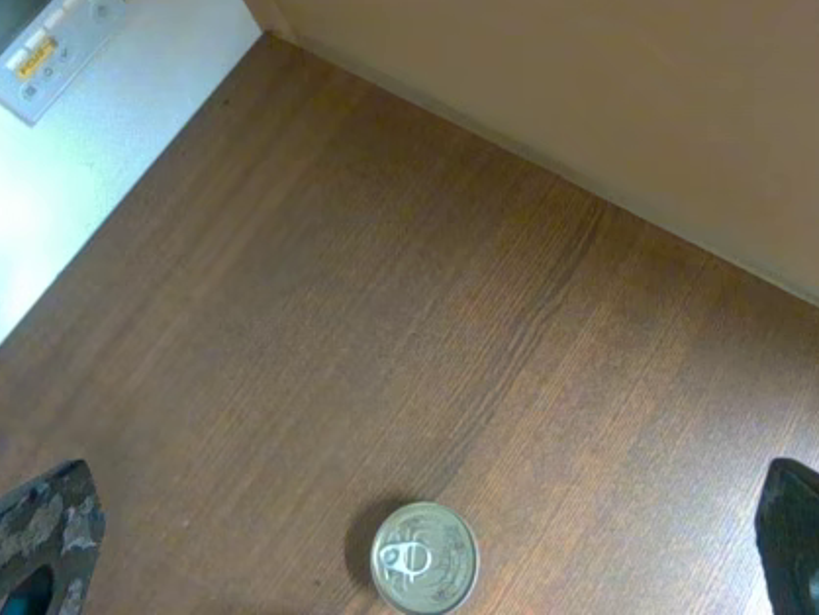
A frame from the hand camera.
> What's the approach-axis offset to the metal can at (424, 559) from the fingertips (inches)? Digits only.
9.6
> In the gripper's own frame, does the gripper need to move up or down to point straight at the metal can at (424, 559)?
down
